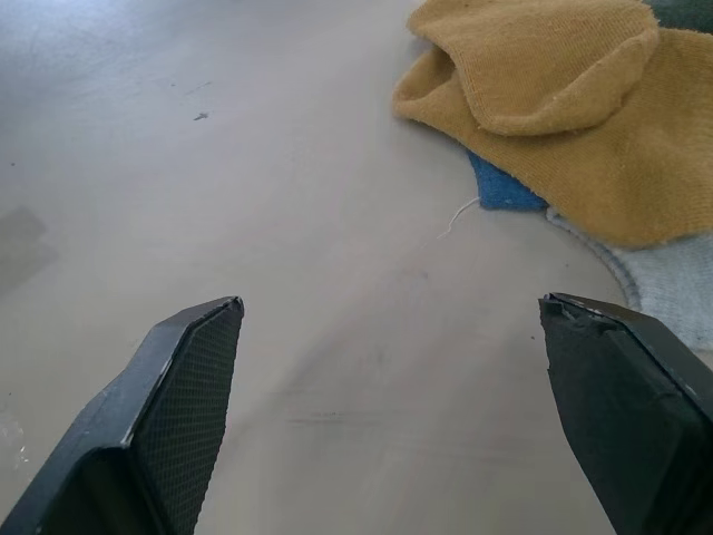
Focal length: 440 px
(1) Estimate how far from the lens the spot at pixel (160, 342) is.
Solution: approximately 7.2 centimetres
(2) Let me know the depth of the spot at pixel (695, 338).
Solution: approximately 13.8 centimetres
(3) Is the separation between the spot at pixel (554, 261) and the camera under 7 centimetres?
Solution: no
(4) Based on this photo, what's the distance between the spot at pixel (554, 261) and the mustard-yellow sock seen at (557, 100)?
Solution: approximately 6.4 centimetres
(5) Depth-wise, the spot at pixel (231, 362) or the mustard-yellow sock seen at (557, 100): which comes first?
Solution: the spot at pixel (231, 362)
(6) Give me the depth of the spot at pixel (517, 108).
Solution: approximately 18.6 centimetres
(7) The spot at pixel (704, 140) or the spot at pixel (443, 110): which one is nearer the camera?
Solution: the spot at pixel (704, 140)
